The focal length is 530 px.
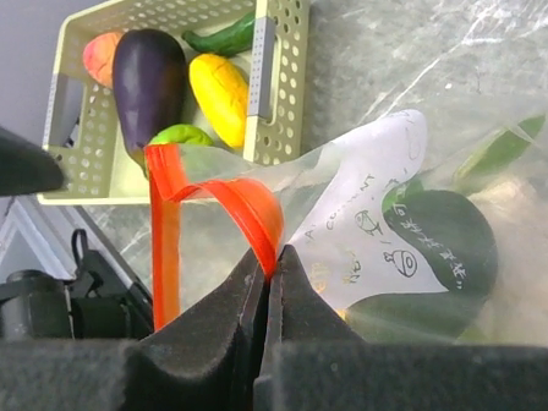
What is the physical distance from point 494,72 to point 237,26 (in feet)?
0.779

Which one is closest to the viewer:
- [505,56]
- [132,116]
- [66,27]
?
[505,56]

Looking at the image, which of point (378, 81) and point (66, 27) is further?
point (66, 27)

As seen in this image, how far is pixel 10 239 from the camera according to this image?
74.4 centimetres

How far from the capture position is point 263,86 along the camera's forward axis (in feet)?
1.323

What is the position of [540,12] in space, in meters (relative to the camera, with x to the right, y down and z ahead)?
(0.190, -0.137, 0.365)

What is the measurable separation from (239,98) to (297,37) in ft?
0.245

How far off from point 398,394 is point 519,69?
392 millimetres

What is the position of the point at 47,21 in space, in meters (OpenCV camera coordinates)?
(-0.277, -0.225, 0.648)

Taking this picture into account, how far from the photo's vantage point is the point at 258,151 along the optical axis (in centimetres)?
40.1

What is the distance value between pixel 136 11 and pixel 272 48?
0.208 metres

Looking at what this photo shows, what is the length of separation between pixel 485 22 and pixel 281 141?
0.181m

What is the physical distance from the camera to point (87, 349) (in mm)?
34

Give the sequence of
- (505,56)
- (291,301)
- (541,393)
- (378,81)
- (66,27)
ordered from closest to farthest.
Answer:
(541,393)
(291,301)
(505,56)
(378,81)
(66,27)

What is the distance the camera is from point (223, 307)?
0.096 meters

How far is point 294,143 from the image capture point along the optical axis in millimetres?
458

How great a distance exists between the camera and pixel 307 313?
92mm

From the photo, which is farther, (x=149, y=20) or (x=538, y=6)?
(x=149, y=20)

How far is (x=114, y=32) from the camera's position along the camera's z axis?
1.905 feet

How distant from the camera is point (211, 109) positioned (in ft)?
1.597

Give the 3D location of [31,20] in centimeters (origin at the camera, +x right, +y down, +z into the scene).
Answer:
(-29.1, -22.3, 63.6)

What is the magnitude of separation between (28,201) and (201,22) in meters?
0.360

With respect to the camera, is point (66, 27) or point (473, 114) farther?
point (66, 27)
